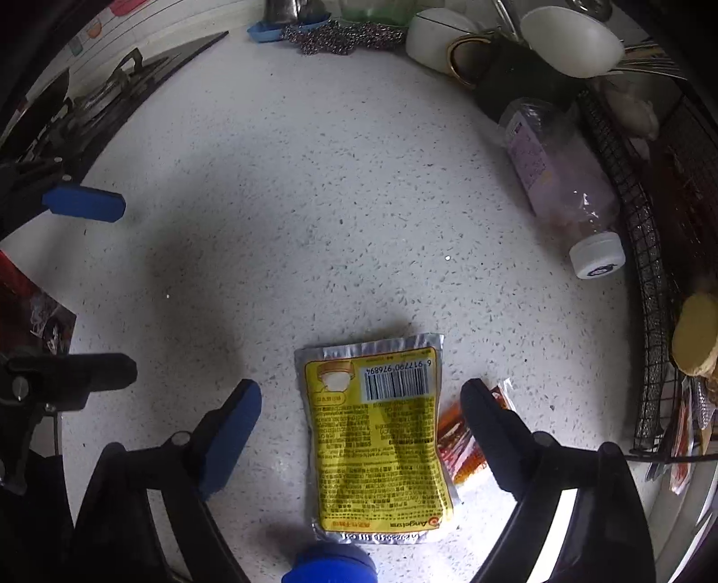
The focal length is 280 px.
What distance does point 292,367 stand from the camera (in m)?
0.12

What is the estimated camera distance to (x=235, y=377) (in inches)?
4.49

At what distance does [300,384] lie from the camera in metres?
0.11

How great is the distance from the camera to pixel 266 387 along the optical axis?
11.4cm

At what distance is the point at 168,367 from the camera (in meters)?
0.12

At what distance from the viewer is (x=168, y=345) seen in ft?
0.39

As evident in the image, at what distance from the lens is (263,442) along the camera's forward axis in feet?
0.35
